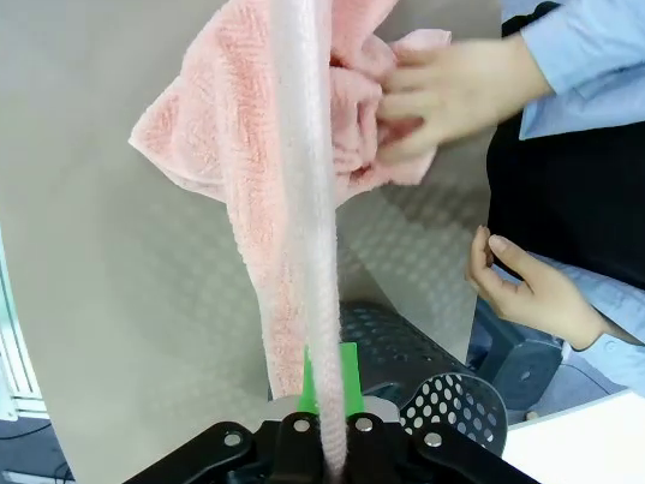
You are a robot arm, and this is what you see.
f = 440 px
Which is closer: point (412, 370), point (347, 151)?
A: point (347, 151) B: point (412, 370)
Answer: B
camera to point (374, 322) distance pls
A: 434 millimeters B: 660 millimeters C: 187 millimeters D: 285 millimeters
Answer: A
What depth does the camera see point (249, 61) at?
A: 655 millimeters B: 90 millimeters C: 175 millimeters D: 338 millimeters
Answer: D
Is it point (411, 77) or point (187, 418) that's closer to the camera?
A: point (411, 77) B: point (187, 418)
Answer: A
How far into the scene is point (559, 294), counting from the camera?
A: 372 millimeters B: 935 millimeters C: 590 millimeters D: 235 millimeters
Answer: A
